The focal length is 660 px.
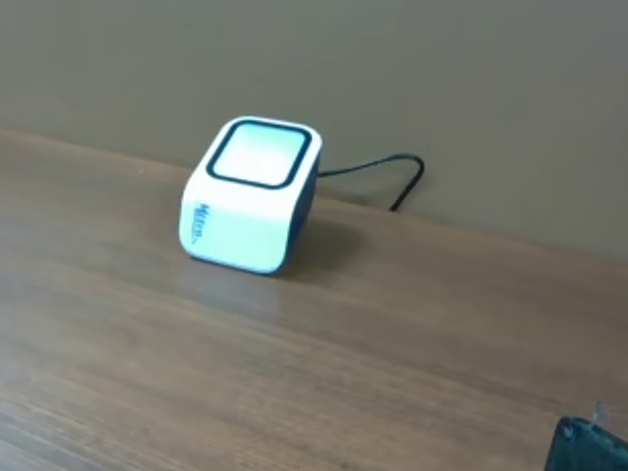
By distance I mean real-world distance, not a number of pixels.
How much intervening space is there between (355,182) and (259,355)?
10.67 inches

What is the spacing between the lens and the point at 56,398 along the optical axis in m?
0.36

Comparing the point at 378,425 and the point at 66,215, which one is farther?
the point at 66,215

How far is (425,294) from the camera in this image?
0.52 metres

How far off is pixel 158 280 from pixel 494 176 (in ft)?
1.03

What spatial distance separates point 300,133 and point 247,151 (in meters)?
0.05

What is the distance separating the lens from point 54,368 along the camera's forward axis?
1.271 ft

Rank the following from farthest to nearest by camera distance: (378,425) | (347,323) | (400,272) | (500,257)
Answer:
(500,257) → (400,272) → (347,323) → (378,425)

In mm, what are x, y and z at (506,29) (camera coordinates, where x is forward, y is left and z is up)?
(557, -156, 169)

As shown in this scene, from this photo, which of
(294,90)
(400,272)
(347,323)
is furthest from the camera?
(294,90)

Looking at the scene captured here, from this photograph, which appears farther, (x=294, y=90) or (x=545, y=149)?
(x=294, y=90)

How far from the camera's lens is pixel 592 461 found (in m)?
0.09

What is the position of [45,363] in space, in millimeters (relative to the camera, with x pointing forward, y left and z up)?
(390, 164, -79)

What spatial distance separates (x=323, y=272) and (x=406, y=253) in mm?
84

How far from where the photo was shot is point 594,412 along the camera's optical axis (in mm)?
417

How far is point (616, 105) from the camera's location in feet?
1.83

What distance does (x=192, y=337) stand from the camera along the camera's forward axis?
43.3cm

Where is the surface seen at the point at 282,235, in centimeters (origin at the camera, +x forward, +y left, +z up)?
(49.5, 2.5, 0.0)

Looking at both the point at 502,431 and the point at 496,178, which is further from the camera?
the point at 496,178

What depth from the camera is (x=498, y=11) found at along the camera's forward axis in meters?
0.55

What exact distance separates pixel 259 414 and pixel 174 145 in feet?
1.28

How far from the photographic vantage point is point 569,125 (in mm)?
574

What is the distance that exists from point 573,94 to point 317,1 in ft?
0.75
